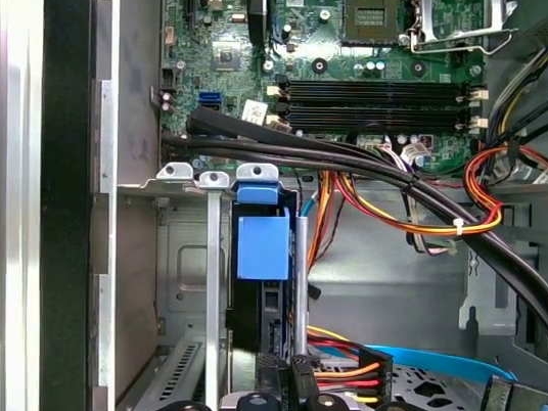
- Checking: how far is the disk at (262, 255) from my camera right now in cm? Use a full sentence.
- The disk at (262, 255) sits 16.7 centimeters from the camera.
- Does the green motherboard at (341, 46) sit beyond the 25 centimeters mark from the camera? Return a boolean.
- True
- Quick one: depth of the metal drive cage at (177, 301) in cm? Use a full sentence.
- The photo places the metal drive cage at (177, 301) at a depth of 31.8 centimeters.
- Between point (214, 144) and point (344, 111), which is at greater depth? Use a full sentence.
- Of the pair point (214, 144) and point (344, 111), the one farther out is point (344, 111).
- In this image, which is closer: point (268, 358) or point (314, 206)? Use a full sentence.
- Measured from the camera, the closer of point (268, 358) and point (314, 206) is point (268, 358).
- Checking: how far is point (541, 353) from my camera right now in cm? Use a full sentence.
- The distance from the camera to point (541, 353) comes out to 30.7 centimeters.
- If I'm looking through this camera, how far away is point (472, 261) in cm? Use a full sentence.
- The estimated depth of point (472, 261) from the camera is 26.8 centimeters.
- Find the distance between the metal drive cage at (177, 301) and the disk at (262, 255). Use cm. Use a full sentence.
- A string stretched from the metal drive cage at (177, 301) to the disk at (262, 255) would measure 17.7 centimeters.
